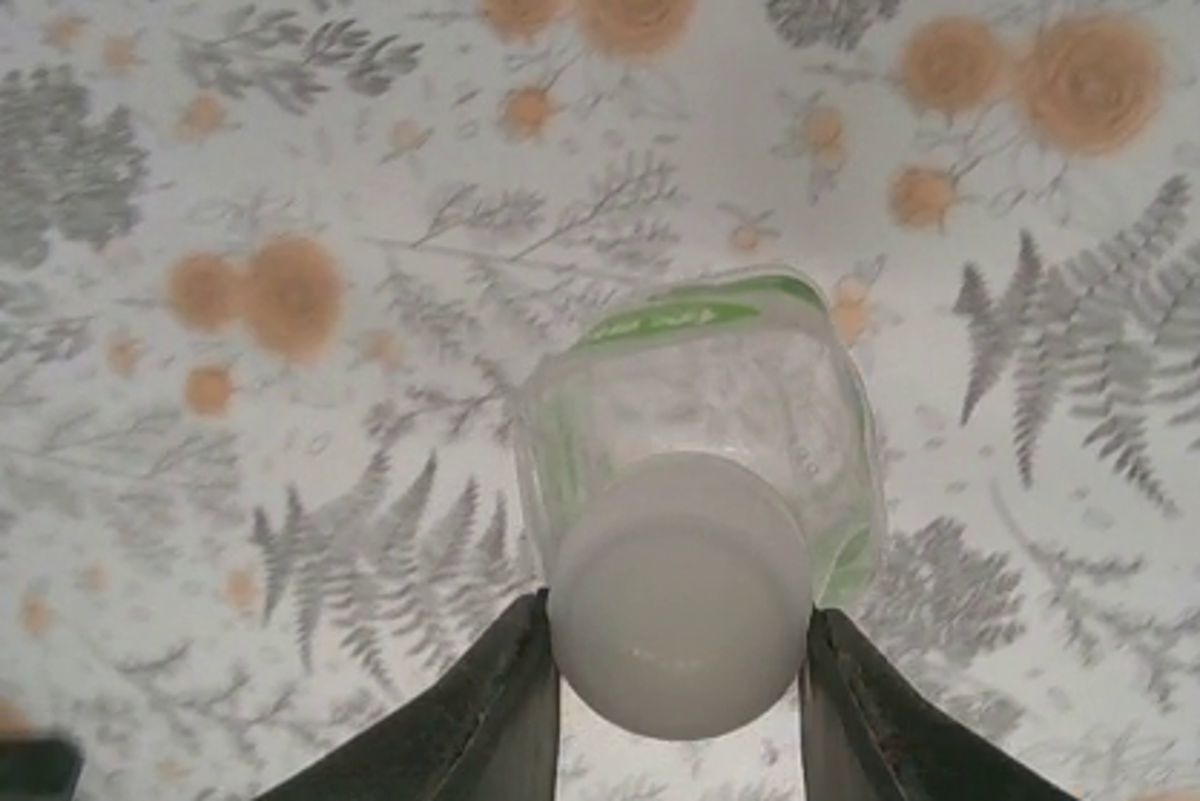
Q: For my lab report, what is the width of the white cap?
A: roughly 3.1 cm
Q: Guess how far the white cap is from the lens.
A: roughly 13.2 cm
